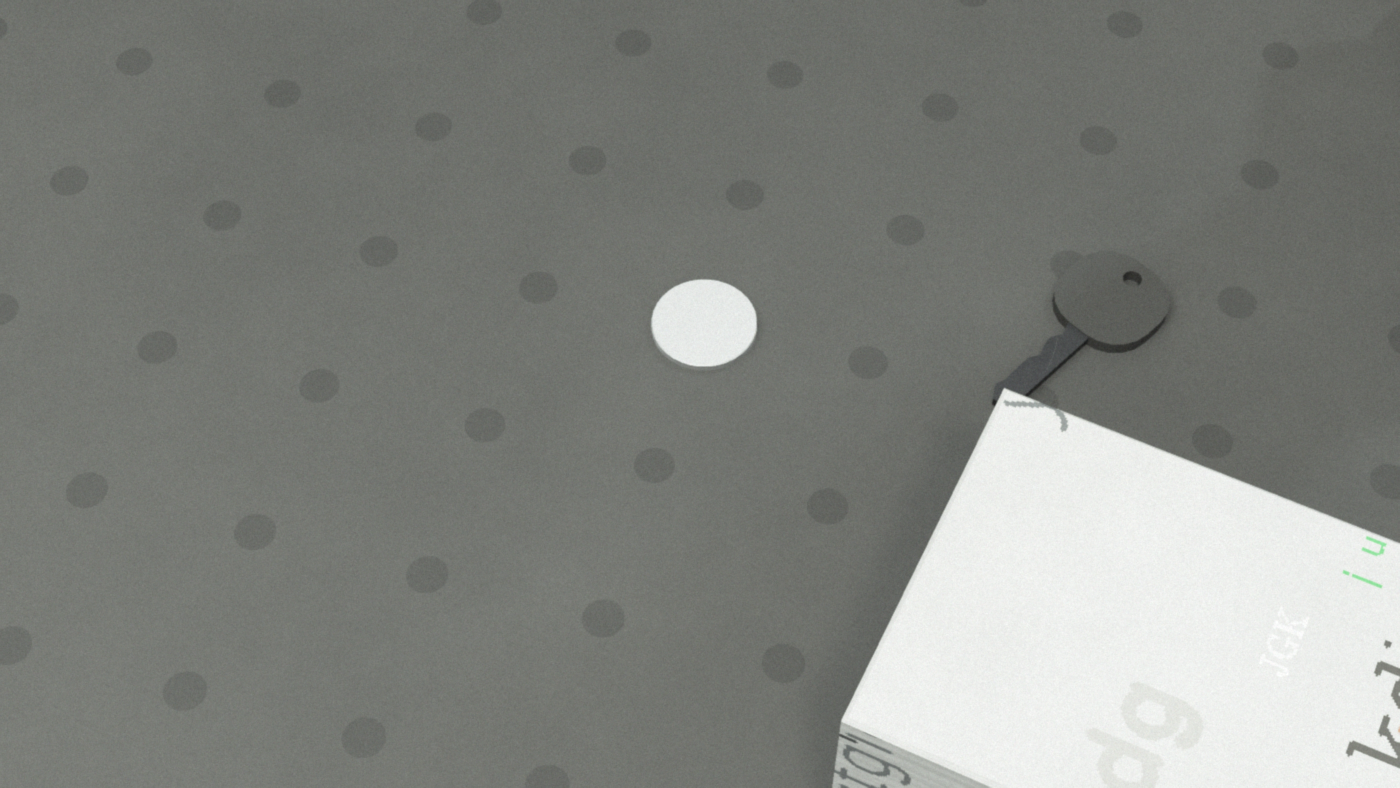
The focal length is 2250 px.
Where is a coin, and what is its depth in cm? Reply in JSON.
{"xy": [704, 325], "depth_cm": 46.2}
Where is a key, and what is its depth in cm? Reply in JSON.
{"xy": [1095, 315], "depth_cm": 46.2}
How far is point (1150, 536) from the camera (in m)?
0.359
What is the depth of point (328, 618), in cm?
42.7
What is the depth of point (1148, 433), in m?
0.450
